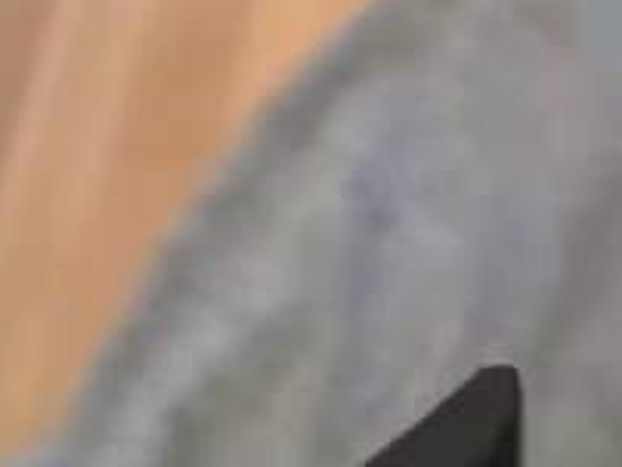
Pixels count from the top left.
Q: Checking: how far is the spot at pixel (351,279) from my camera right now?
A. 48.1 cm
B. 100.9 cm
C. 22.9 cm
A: C. 22.9 cm
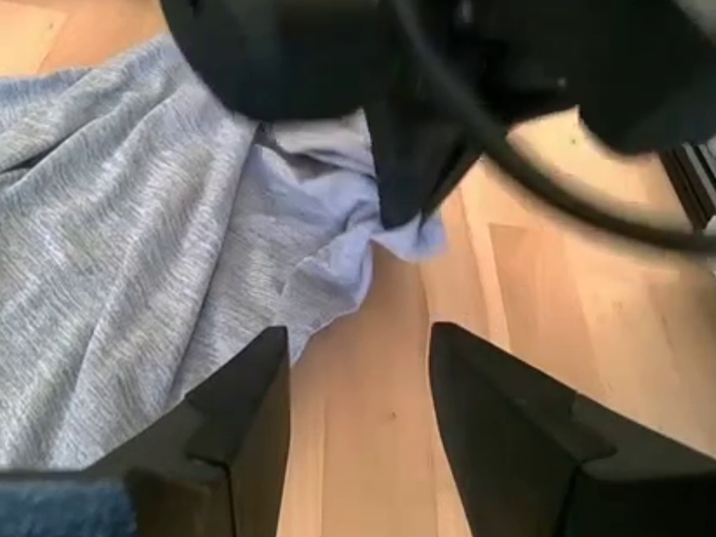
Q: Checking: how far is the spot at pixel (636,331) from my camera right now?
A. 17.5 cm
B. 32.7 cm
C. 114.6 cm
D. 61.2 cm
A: B. 32.7 cm
